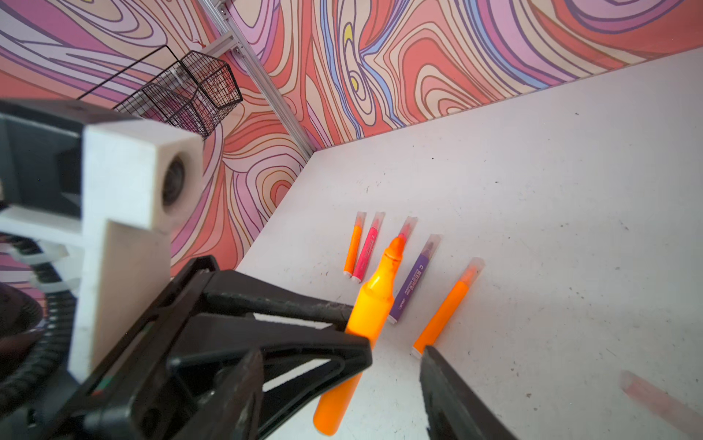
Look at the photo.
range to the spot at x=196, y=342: 10 cm
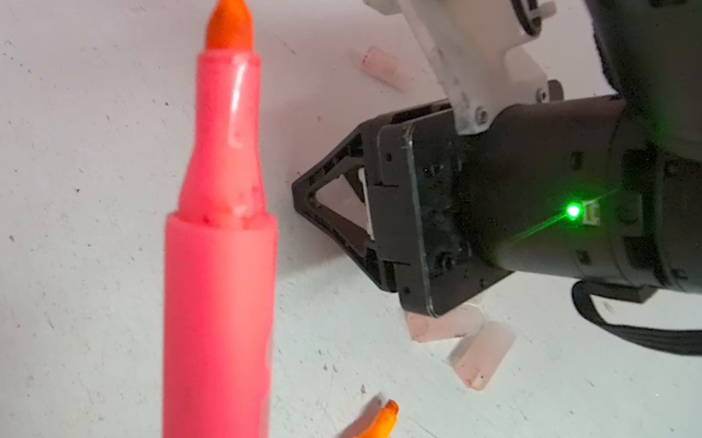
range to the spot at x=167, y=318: 7 cm
